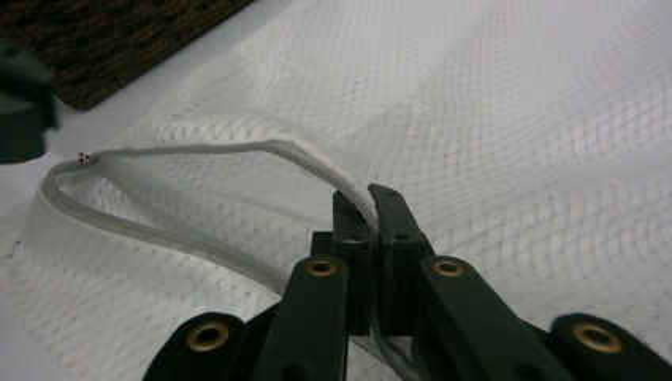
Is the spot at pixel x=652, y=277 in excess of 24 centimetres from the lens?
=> no
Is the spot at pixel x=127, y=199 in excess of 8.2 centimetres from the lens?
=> yes
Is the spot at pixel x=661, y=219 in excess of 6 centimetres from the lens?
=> yes
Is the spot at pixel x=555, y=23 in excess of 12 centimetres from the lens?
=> yes
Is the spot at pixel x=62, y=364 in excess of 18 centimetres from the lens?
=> no
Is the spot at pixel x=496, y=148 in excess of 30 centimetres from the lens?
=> no
